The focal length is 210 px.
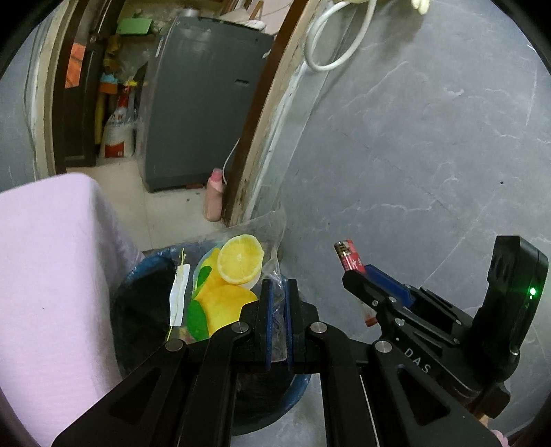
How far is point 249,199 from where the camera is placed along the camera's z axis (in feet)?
2.611

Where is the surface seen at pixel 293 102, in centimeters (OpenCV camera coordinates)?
(5.5, -38.4, 58.9)

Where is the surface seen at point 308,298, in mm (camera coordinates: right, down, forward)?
(125, 283, 754)

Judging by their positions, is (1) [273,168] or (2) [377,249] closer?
(2) [377,249]

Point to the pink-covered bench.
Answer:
(44, 261)

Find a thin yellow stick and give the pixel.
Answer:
(179, 296)

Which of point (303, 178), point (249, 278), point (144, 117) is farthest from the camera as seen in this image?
point (144, 117)

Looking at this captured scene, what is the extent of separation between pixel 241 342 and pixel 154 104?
0.910 meters

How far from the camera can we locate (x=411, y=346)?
0.078m

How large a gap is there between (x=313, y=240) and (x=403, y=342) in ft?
2.051

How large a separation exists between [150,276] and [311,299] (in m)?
0.616

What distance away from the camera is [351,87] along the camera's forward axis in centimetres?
50.0

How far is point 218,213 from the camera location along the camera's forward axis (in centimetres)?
90.4

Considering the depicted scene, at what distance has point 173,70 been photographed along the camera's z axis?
23.23 inches

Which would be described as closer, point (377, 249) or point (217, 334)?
point (217, 334)

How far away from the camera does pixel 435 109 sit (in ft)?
1.093

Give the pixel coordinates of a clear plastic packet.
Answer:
(234, 275)

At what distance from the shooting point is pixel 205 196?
2.871 ft

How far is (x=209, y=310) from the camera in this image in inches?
4.54

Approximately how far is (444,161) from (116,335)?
64.6cm
